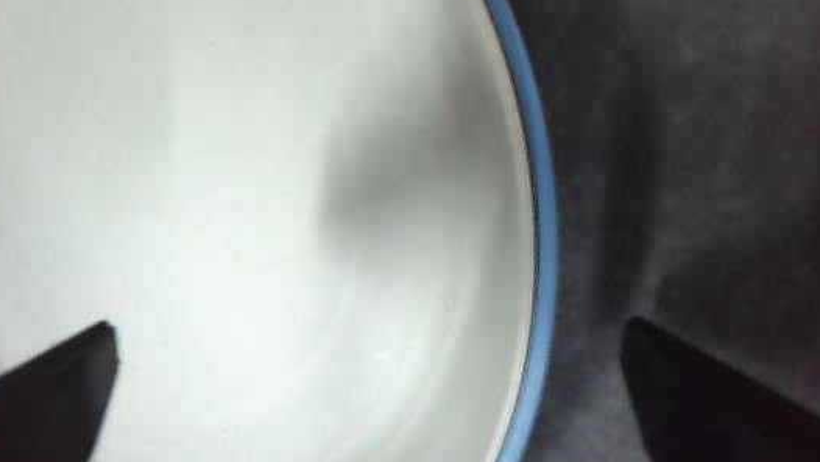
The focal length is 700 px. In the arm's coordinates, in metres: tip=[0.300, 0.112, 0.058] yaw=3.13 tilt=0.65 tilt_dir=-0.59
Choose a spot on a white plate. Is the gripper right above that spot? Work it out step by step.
White plate: pixel (187, 89)
Where the gripper would land: (447, 309)
Gap right in the image ≈ -0.068 m
Gap up in the image ≈ 0.048 m
Image right, in the arm's axes = (cos(yaw), sin(yaw)) = (cos(3.13), sin(3.13)) = (-1.000, 0.012)
Image up, in the arm's axes = (-sin(yaw), cos(yaw)) = (-0.012, -1.000)
Move = gap right × image right + gap up × image up = -0.068 × (-1.000, 0.012) + 0.048 × (-0.012, -1.000) = (0.067, -0.049) m
Target = tip + move = (0.300, 0.112) + (0.067, -0.049) = (0.367, 0.063) m
Distance to move = √(0.067² + (-0.049)²) = 0.083 m
Lined up (within 0.02 m)? 0.083 ≥ 0.02, so no
